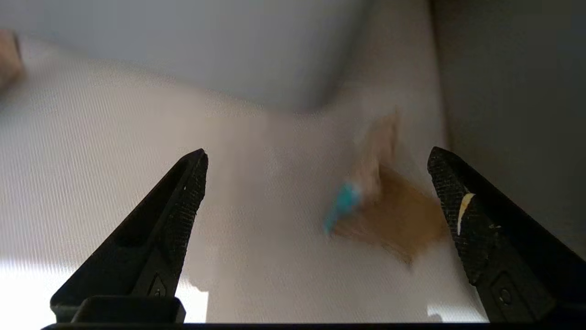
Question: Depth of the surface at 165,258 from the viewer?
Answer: Depth: 7.7 cm.

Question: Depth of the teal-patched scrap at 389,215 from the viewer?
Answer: Depth: 16.5 cm.

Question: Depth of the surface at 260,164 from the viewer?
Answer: Depth: 17.3 cm.

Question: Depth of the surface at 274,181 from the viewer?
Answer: Depth: 16.9 cm.

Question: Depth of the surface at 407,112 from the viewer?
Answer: Depth: 19.7 cm.

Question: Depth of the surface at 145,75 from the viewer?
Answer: Depth: 17.7 cm.

